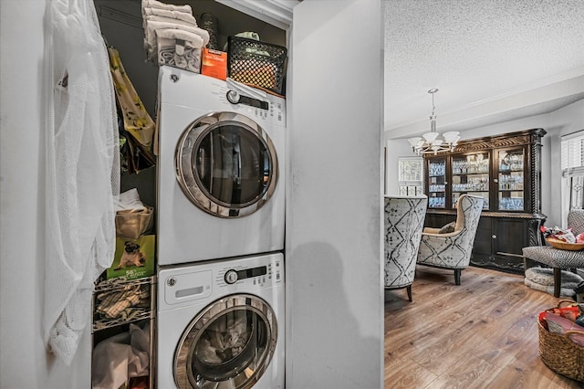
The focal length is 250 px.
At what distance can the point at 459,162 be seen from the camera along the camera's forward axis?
4.45 metres

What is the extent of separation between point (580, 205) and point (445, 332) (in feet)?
9.85

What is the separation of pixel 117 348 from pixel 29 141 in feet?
3.13

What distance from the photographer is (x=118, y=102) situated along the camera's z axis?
1.19 meters

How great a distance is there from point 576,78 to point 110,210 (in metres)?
4.63

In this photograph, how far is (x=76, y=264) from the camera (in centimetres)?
60

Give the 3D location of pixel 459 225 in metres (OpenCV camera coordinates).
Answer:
(2.04, 0.37, 3.09)

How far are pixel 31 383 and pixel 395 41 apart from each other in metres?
3.15

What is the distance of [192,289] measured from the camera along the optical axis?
3.48 ft

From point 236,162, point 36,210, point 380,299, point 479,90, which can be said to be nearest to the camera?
point 36,210

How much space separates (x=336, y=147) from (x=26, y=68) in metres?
0.95

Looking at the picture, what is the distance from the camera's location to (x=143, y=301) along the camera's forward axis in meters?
1.04

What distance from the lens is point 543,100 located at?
10.5 feet

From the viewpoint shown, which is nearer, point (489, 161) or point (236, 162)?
point (236, 162)

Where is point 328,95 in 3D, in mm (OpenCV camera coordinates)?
(165, -442, 1130)

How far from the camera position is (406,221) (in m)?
2.31

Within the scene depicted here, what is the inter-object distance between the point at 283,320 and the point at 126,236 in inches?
32.3

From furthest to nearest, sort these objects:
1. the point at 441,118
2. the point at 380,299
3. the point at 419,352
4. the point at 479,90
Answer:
the point at 441,118
the point at 479,90
the point at 419,352
the point at 380,299

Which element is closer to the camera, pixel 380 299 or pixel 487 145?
pixel 380 299

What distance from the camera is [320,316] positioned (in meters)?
1.14

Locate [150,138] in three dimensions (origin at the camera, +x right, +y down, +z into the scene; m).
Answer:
(-0.68, -0.27, 1.22)

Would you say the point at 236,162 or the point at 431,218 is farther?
the point at 431,218

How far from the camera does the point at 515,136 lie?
12.2ft
